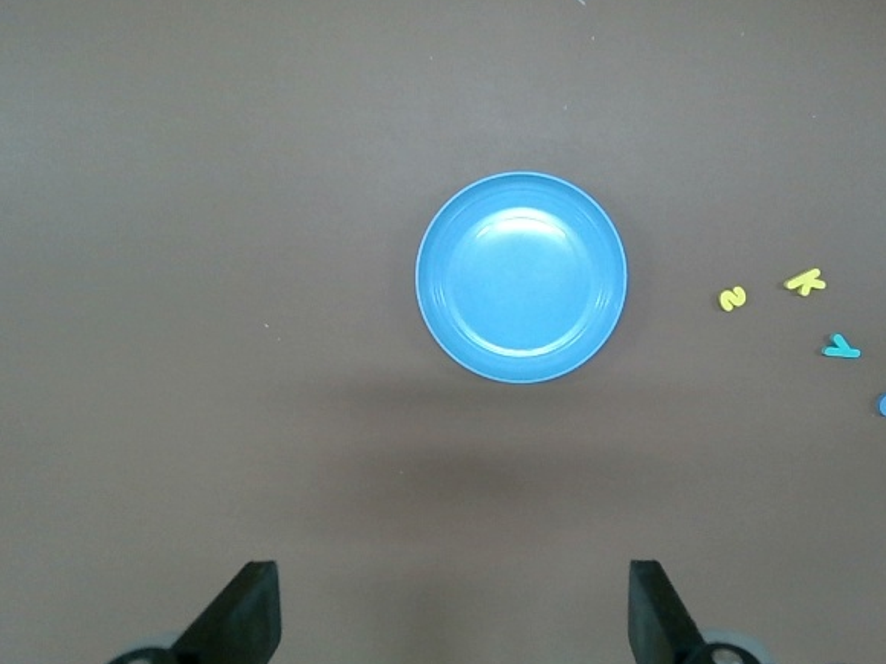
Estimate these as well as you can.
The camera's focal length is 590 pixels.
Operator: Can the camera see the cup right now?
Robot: no
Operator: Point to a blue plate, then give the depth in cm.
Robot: (521, 277), 56.9 centimetres
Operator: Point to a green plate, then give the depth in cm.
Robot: No green plate in view, so I can't say.
